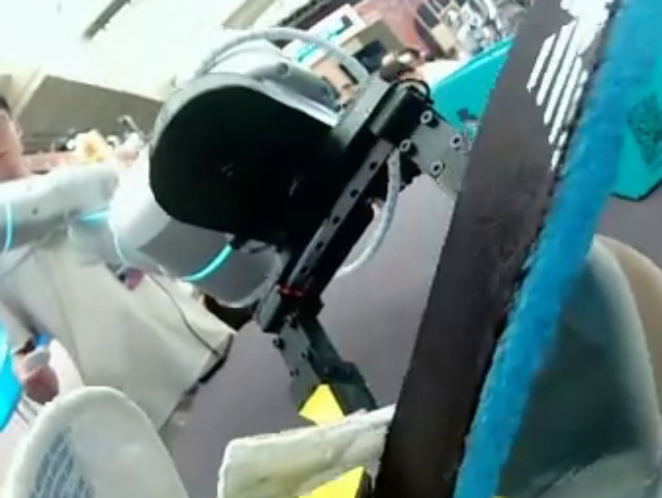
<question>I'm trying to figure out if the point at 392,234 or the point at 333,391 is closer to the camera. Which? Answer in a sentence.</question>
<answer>That would be the point at 333,391.</answer>
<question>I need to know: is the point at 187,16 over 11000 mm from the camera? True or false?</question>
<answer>False</answer>
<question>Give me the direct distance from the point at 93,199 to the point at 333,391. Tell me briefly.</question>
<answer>604 mm</answer>
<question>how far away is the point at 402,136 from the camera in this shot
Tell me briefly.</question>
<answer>About 160 mm from the camera.</answer>
